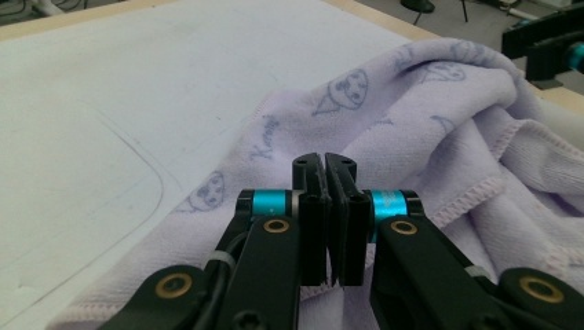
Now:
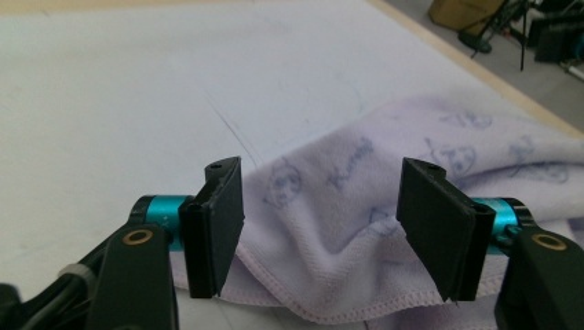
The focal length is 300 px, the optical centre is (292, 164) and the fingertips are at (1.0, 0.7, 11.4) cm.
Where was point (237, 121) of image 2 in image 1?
[137, 136]
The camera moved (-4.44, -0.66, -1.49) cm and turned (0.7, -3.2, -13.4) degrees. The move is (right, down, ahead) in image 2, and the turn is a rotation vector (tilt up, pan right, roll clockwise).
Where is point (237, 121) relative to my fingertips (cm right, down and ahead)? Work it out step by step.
Same point in image 1: (137, 136)
Lens distortion: small
Without the rotation = (137, 136) rotated by (-0.7, 3.2, 13.4) degrees = (168, 108)
Shift in x = 168 − 237 = -69 px
Pixels from centre = 168 − 292 = -124 px
Depth = (focal length × move right − pixels from centre × move ahead) / shift = (300 × (-4.44) − (-124) × (-1.49)) / (-69) = (-1332 − 184.76) / (-69) = -1516.76 / (-69) = 22.0 cm
Right of the camera = (x − centre x) × depth / focal length = (237 − 292) × 22.0 / 300 = -4.0 cm
Down from the camera = (y − centre y) × depth / focal length = (121 − 164) × 22.0 / 300 = -3.2 cm
From the fingertips = (right, down, depth) − fingertips = (-4.0, -3.2, 22.0) − (1.0, 0.7, 11.4) = (-5.0, -3.9, 10.6) cm
If I closed now, would that point be between the fingertips? no
